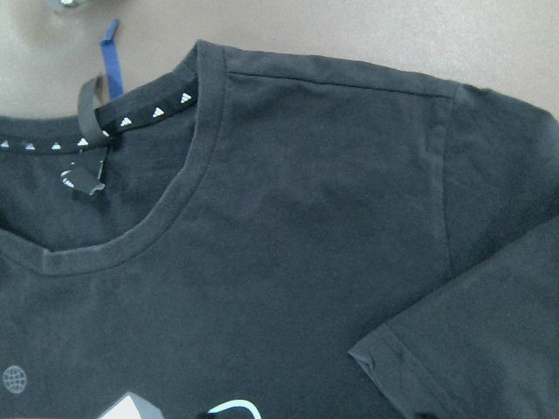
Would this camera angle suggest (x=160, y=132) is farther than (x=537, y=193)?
Yes

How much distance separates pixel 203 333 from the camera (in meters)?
0.230

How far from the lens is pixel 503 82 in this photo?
21.2cm

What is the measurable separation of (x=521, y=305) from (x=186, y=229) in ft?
0.584

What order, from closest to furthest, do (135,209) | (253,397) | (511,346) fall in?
(511,346) → (253,397) → (135,209)

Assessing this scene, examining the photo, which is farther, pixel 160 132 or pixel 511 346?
pixel 160 132

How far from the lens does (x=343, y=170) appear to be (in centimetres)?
22.0

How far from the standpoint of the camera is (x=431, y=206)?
20.9 centimetres

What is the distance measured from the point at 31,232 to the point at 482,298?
26.3cm

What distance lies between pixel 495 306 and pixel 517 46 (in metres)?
0.135

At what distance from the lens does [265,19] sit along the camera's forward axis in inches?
9.42

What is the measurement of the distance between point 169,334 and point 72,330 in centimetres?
6.3

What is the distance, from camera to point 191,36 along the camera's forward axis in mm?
248

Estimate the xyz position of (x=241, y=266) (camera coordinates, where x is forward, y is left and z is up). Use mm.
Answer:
(228, 22, -33)

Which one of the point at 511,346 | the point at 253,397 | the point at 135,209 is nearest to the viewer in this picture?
the point at 511,346

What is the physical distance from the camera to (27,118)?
0.867 feet

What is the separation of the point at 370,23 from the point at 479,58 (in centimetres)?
6.2

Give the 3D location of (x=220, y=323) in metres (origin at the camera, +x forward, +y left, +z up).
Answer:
(0.228, 0.034, -0.065)

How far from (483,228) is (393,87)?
8.7 centimetres

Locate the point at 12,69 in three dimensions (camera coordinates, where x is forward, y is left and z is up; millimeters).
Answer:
(270, 180, 93)

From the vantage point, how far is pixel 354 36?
229mm

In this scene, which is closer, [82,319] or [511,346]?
[511,346]

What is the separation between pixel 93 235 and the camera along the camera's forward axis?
246 mm
